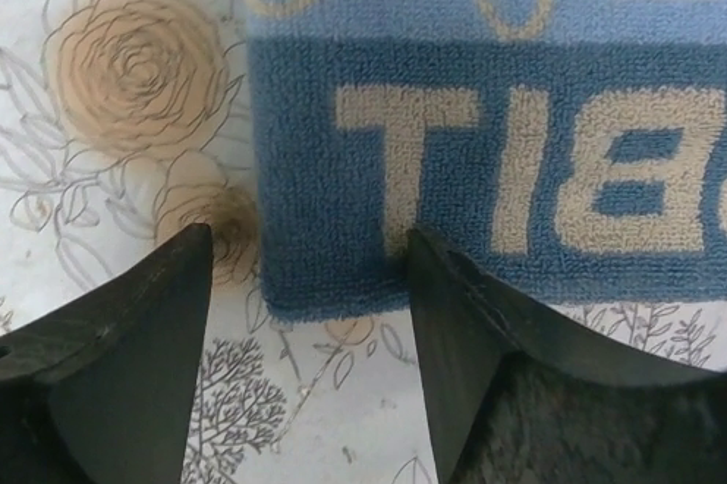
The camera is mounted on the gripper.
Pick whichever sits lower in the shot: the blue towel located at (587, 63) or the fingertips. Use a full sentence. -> In the shot, the fingertips appear lower than the blue towel located at (587, 63).
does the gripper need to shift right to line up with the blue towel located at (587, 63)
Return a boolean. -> True
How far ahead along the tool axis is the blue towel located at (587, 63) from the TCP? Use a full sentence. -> Depth-wise, along the approach, the blue towel located at (587, 63) lies in front of the fingers by 2.6 cm.
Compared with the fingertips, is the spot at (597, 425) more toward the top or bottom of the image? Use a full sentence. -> The spot at (597, 425) is closer to the bottom edge than the fingertips.
